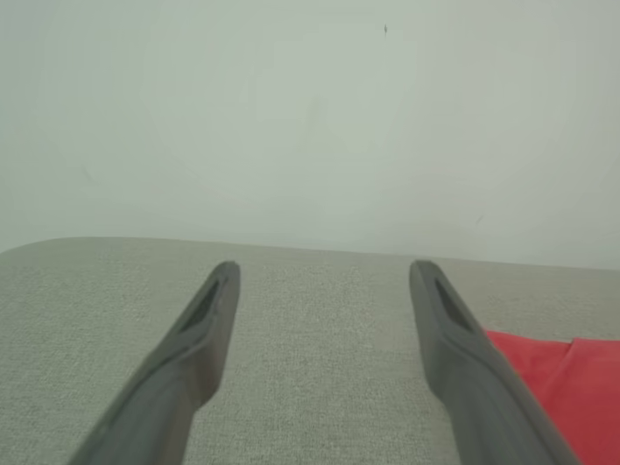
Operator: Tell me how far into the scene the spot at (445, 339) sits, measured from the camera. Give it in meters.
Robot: Roughly 0.080 meters.
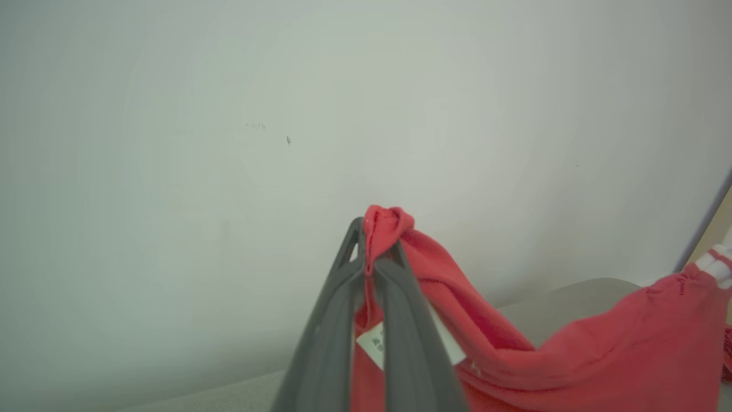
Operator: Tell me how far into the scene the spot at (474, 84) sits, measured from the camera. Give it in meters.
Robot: Roughly 0.414 meters.
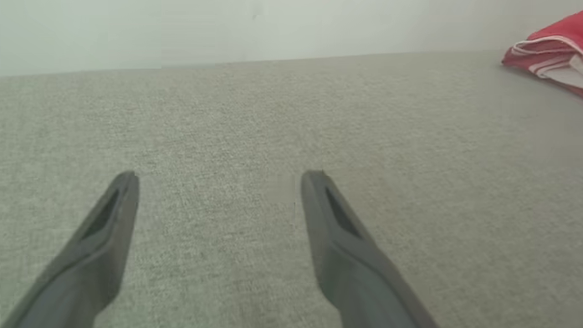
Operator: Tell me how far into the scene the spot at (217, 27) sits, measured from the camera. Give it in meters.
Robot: Roughly 0.484 meters.
